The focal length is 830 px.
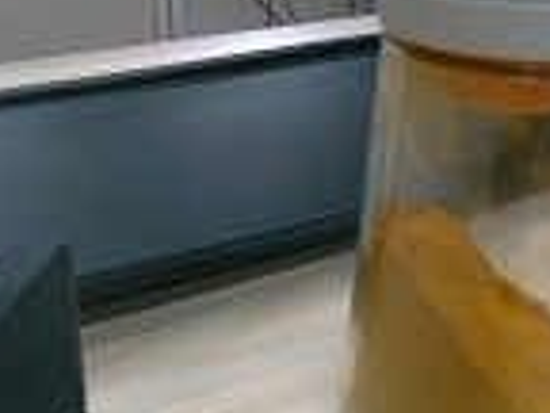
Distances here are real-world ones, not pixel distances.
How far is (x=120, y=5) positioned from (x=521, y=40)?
1.498 m

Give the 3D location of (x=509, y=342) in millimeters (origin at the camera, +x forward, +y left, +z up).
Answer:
(143, -42, -24)

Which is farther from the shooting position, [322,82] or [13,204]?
[322,82]

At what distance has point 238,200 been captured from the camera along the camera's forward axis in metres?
0.275

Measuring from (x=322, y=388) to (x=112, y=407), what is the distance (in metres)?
0.050

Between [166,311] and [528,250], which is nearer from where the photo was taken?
[528,250]

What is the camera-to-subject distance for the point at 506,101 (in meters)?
0.129

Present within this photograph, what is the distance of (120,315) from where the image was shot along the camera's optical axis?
234 millimetres

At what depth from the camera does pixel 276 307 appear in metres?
0.233

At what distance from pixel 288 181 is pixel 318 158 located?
0.94 inches

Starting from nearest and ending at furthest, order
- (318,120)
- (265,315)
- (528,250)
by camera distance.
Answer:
(528,250), (265,315), (318,120)

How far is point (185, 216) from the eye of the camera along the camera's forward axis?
0.873 feet

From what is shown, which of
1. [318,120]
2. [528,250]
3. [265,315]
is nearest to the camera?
[528,250]

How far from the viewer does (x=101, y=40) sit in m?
1.554

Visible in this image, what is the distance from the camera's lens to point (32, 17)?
147.6 centimetres

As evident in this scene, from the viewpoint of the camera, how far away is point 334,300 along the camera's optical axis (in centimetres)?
23.5

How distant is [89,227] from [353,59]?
0.214 metres

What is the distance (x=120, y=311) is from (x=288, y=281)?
0.049m

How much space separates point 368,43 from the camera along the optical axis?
445mm

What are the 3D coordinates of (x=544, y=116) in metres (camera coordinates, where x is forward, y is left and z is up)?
(0.129, -0.043, 0.014)

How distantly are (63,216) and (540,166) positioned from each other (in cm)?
17.6

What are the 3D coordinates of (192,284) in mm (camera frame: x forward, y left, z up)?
(246, 23, -23)

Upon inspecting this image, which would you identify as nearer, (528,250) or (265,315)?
(528,250)
